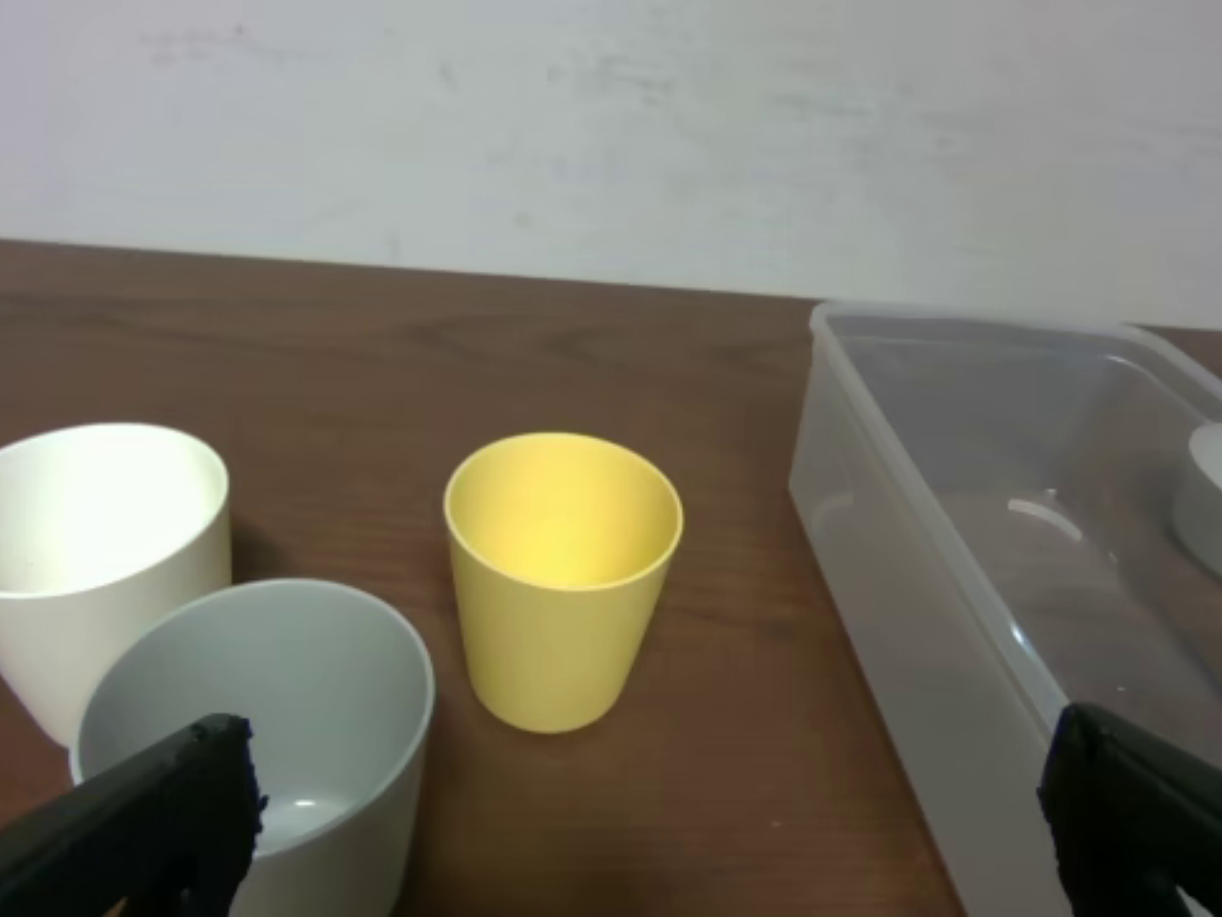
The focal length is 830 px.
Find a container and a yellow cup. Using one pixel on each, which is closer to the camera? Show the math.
Container: at (989, 459), depth ≈ 43.2 cm
Yellow cup: at (563, 510), depth ≈ 30.2 cm
Compare the depths: 30.2 < 43.2
Closer to the camera: yellow cup
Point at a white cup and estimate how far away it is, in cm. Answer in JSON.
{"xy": [72, 538], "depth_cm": 26.7}
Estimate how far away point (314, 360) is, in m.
0.473
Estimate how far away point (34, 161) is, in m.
0.524
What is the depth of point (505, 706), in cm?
28.5
